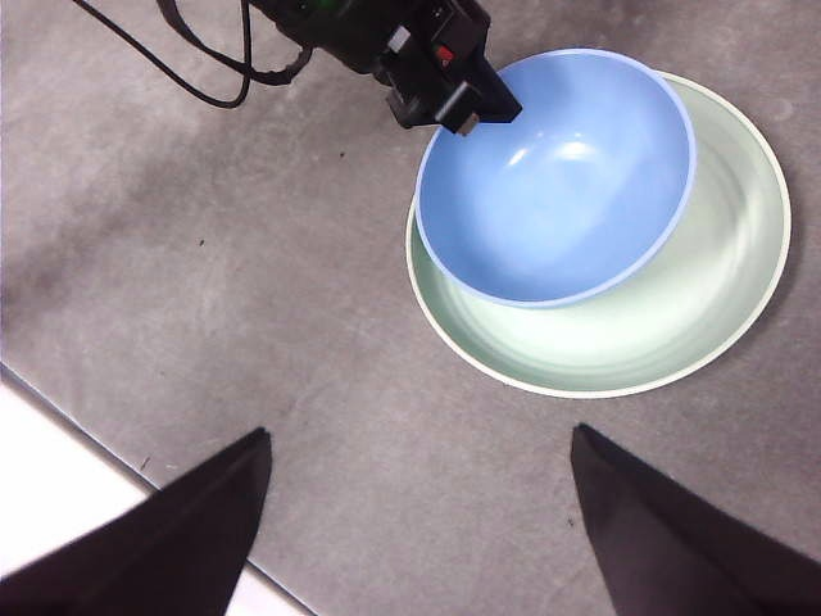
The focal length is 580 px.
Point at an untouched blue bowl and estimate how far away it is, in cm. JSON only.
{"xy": [543, 208], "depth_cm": 33.8}
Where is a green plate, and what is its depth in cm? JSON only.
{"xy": [645, 334], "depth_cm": 30.6}
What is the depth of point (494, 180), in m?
0.345
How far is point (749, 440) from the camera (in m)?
0.279
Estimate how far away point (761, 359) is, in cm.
29.0
